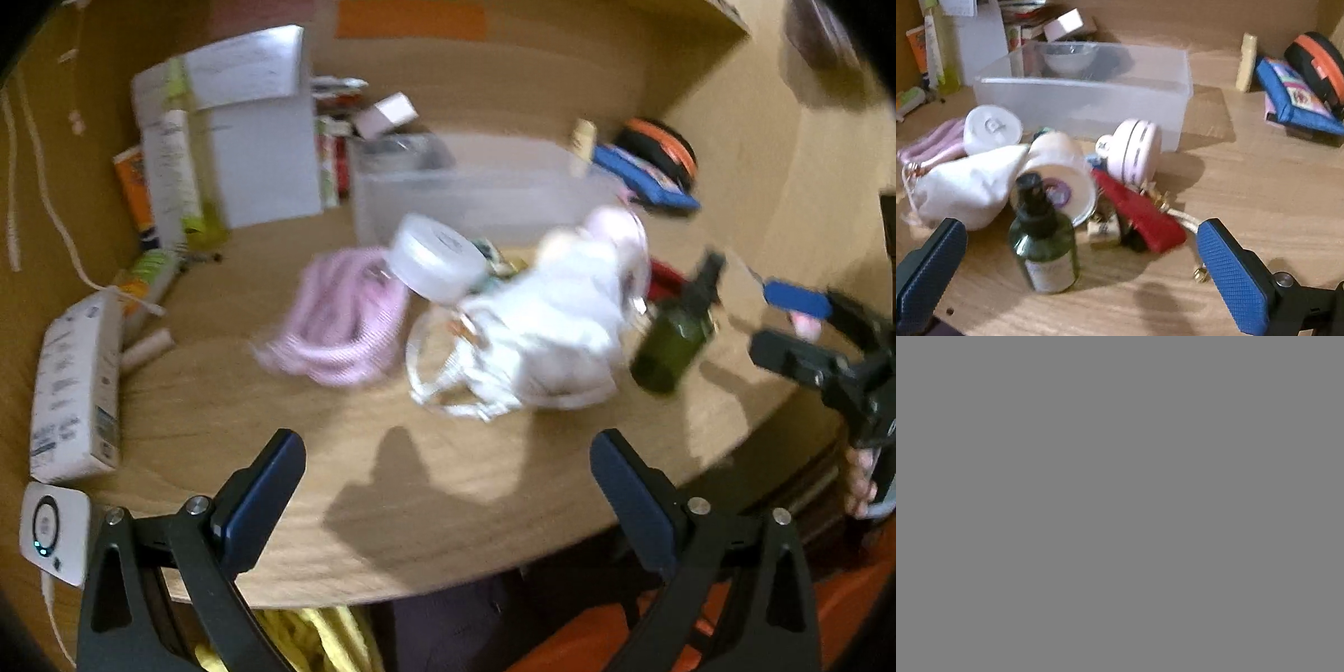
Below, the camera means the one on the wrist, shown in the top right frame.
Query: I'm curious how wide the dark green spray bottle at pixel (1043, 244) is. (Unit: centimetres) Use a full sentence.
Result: The true width of the dark green spray bottle at pixel (1043, 244) is 3.9 centimetres.
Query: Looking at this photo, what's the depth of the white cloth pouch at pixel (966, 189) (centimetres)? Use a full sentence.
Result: In camera coordinates, the white cloth pouch at pixel (966, 189) has a depth of 18.0 centimetres.
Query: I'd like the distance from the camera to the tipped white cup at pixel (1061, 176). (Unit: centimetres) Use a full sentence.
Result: The range from the camera to the tipped white cup at pixel (1061, 176) is 19.4 centimetres.
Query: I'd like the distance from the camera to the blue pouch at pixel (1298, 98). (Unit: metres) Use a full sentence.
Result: Relative to the camera, the blue pouch at pixel (1298, 98) sits at a depth of 0.270 metres.
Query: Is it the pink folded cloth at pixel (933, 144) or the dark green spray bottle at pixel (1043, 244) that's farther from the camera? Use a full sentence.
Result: Measured from the camera, the farther of the pink folded cloth at pixel (933, 144) and the dark green spray bottle at pixel (1043, 244) is the pink folded cloth.
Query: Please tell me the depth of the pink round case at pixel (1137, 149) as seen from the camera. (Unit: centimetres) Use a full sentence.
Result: Seen from the camera, the pink round case at pixel (1137, 149) lies at a depth of 21.6 centimetres.
